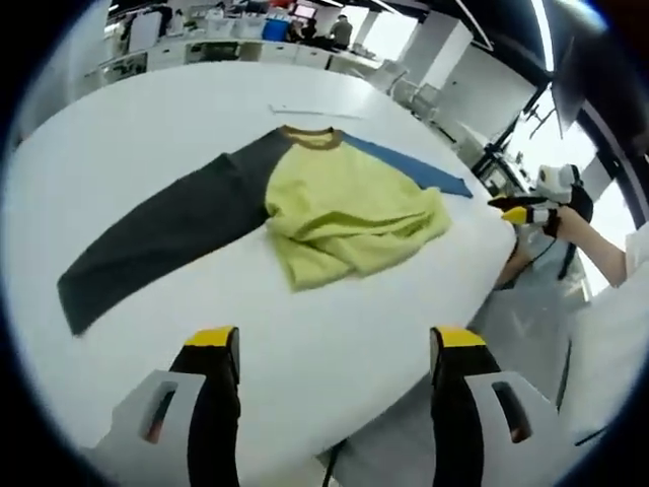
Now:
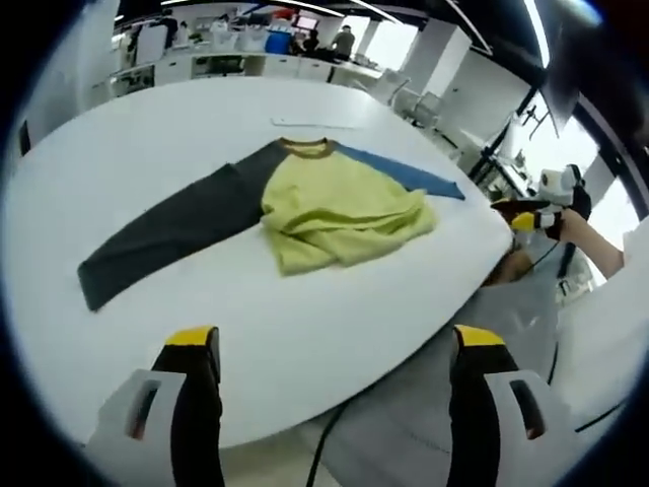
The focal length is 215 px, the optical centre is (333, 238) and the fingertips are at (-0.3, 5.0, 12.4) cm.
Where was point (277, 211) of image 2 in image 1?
[285, 213]
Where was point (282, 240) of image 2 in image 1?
[291, 248]
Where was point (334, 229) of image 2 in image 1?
[351, 235]
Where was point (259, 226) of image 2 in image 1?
[263, 231]
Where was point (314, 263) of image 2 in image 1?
[329, 274]
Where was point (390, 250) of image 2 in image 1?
[407, 256]
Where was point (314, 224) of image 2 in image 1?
[330, 230]
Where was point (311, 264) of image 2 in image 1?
[325, 275]
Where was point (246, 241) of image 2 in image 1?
[250, 248]
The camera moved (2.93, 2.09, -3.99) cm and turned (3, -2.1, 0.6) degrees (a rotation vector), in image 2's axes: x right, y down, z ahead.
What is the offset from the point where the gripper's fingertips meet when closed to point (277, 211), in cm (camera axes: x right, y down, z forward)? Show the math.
In image 1: (285, 213)
Lens distortion: small
With the camera's turn undone = (285, 213) rotated by (-3, 2.1, -0.6) degrees = (293, 225)
Shift in x = 293 - 277 = 16 px
Pixels from centre = 293 - 333 = -40 px
Depth = (focal length × move right - pixels from centre × move ahead) / shift = (215 × 2.93 - (-40) × (-3.99)) / 16 = (629.95 - 159.6) / 16 = 470.35 / 16 = 29.4 cm
Right of the camera ≈ -7.8 cm
Down from the camera ≈ -3.8 cm
Offset = (right, down, depth) - fingertips = (-7.8, -3.8, 29.4) - (-0.3, 5.0, 12.4) = (-7.5, -8.8, 17.0) cm
Between the fingers? no
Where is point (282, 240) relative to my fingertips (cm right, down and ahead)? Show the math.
In image 1: (291, 248)
Lens distortion: small
With the camera's turn undone = (291, 248) rotated by (-3, 2.1, -0.6) degrees = (299, 260)
Shift in y = 260 - 240 = 20 px
Pixels from centre = 260 - 238 = 22 px
Depth = (focal length × move down - pixels from centre × move ahead) / shift = (215 × 2.09 - 22 × (-3.99)) / 20 = (449.35 - (-87.78)) / 20 = 537.13 / 20 = 26.9 cm
Right of the camera = (x - centre x) × depth / focal length = (282 - 333) × 26.9 / 215 = -6.4 cm
Down from the camera = (y - centre y) × depth / focal length = (240 - 238) × 26.9 / 215 = 0.3 cm
Offset = (right, down, depth) - fingertips = (-6.4, 0.3, 26.9) - (-0.3, 5.0, 12.4) = (-6.1, -4.7, 14.5) cm
Between the fingers? no
